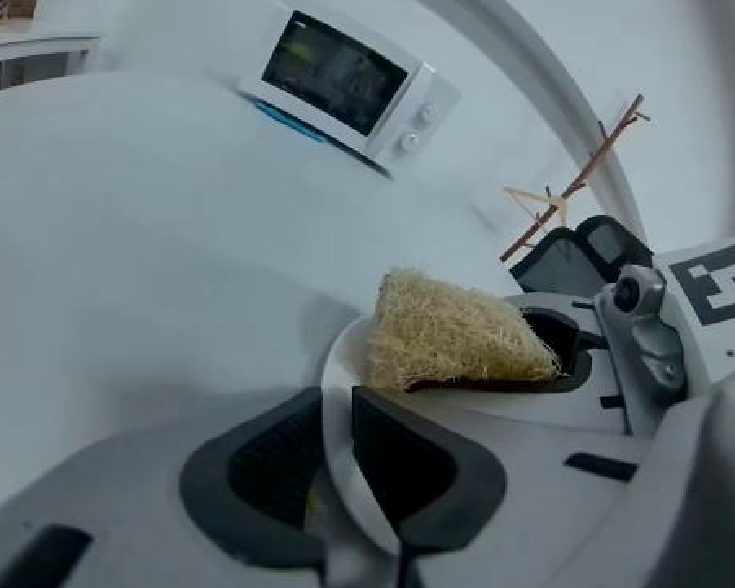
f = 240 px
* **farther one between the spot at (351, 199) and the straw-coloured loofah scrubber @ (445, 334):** spot at (351, 199)
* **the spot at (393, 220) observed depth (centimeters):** 34.7
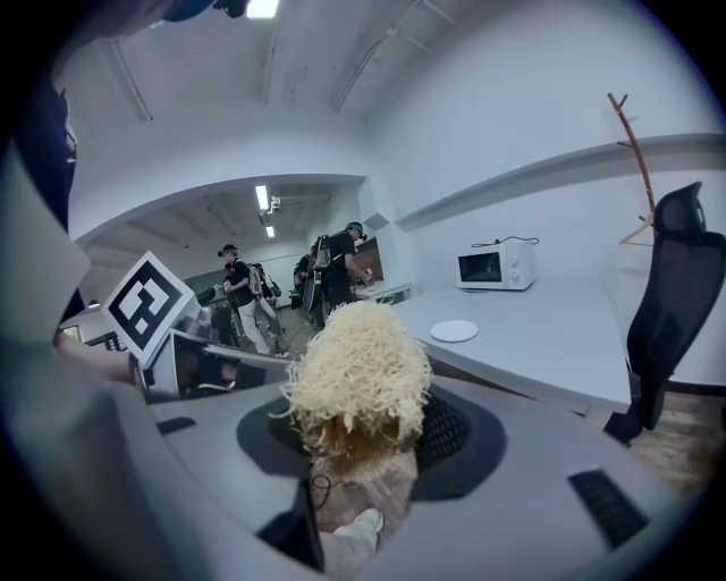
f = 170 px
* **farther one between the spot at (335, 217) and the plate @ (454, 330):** spot at (335, 217)
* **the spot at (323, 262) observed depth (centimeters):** 160.2
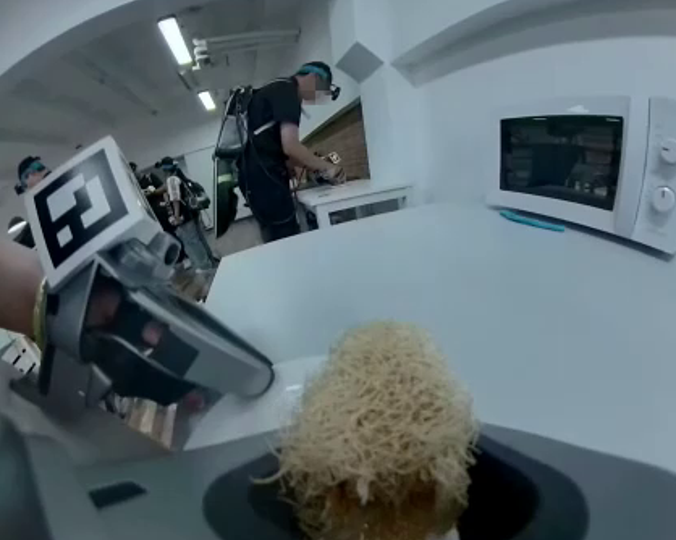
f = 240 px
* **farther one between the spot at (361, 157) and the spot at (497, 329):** spot at (361, 157)
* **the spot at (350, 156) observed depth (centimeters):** 240.5
